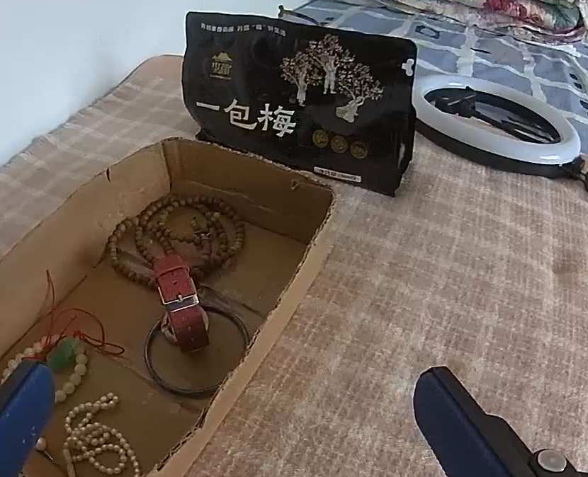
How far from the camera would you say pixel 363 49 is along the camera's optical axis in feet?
1.11

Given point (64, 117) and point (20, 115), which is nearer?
point (20, 115)

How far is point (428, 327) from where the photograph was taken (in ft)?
0.98

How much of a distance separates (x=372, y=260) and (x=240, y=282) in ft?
0.35

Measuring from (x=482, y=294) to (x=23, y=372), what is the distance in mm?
315

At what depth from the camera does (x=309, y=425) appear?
0.24 m

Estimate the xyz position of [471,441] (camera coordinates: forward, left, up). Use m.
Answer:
(0.081, -0.039, -0.043)

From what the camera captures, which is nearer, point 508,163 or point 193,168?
point 193,168

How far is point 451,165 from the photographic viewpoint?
0.45 metres

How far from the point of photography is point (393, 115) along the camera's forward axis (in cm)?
35.9

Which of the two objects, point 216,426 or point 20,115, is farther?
point 20,115

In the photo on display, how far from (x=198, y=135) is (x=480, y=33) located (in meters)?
0.82

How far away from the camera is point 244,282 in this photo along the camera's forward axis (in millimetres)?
318

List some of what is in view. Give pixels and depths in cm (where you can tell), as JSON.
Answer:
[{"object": "red-strap watch", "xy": [181, 305], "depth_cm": 23.8}, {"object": "cream bead bracelet", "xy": [75, 372]}, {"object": "ring light", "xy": [496, 124]}, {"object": "shallow cardboard box", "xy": [284, 312]}, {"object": "pearl strand", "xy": [100, 446]}, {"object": "black snack bag", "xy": [298, 103], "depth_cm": 40.0}]

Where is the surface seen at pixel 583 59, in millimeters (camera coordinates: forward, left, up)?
(911, -800, 469)

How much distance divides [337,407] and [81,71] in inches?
21.04

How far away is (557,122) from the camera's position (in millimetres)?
526

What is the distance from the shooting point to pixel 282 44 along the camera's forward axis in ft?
1.22
